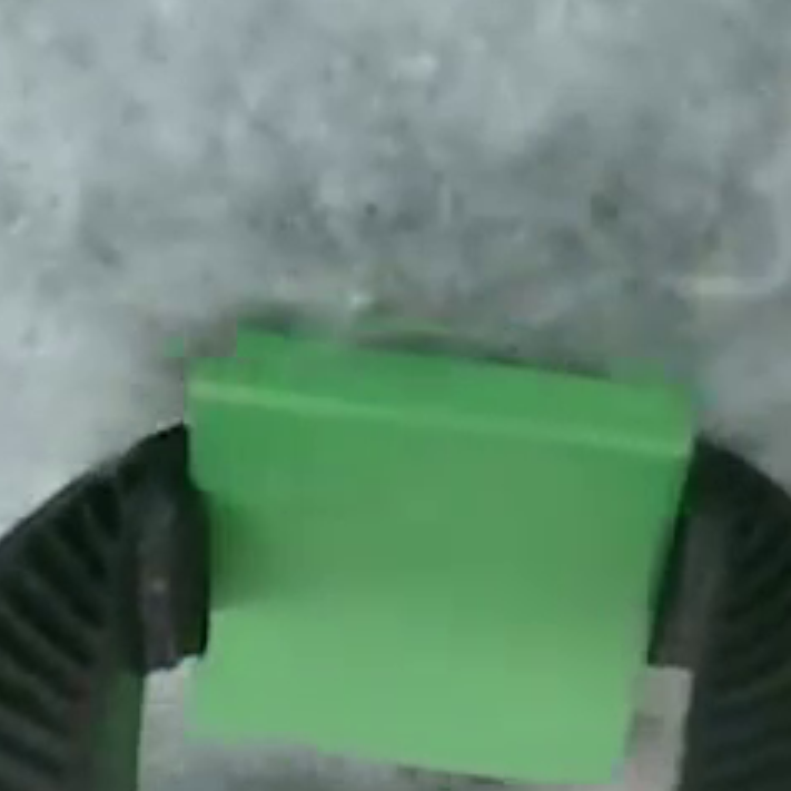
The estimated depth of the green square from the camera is 0.112 metres.
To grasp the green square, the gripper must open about 0.034 metres.
